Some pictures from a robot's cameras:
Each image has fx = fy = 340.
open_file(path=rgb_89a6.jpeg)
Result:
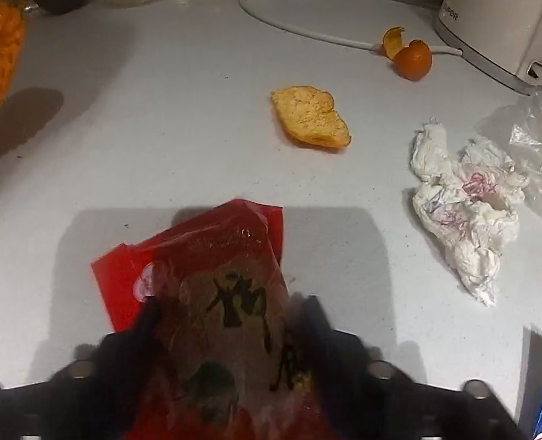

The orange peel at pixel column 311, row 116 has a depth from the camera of seven inches.
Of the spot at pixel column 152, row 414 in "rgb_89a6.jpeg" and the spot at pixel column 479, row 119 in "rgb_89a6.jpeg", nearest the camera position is the spot at pixel column 152, row 414 in "rgb_89a6.jpeg".
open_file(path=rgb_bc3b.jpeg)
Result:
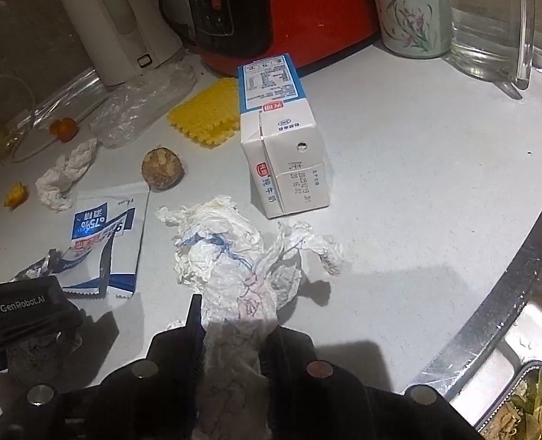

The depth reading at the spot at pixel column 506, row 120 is nine inches.
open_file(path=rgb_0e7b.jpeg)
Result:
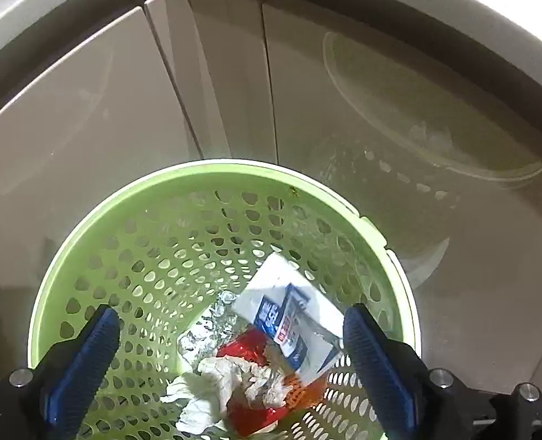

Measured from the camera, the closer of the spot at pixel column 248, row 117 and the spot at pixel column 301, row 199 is the spot at pixel column 301, row 199.
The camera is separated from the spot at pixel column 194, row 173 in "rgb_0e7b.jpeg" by ten inches.
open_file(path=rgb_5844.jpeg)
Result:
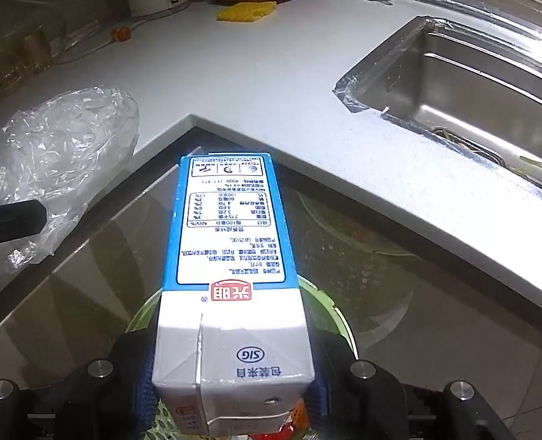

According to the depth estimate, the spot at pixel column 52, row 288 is twelve inches from the camera.
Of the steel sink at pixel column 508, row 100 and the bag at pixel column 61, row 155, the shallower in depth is the bag.
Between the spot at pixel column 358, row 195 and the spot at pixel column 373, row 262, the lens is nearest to the spot at pixel column 358, row 195.
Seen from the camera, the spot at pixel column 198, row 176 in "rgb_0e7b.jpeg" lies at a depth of ten inches.
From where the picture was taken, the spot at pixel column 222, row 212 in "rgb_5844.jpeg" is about five inches away.
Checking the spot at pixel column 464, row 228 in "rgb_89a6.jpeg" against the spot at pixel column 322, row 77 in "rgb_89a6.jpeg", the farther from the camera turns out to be the spot at pixel column 322, row 77 in "rgb_89a6.jpeg".
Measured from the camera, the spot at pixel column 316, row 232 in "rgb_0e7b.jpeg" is eleven inches away.
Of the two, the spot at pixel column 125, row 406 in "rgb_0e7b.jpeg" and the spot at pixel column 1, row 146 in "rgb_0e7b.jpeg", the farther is the spot at pixel column 125, row 406 in "rgb_0e7b.jpeg".
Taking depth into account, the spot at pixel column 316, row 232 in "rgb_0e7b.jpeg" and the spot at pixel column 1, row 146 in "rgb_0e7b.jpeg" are ten inches apart.
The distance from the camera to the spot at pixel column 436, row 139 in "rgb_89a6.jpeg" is seven inches.
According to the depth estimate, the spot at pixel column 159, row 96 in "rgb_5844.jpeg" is fifteen inches from the camera.
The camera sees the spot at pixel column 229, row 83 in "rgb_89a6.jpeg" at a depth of eight inches.
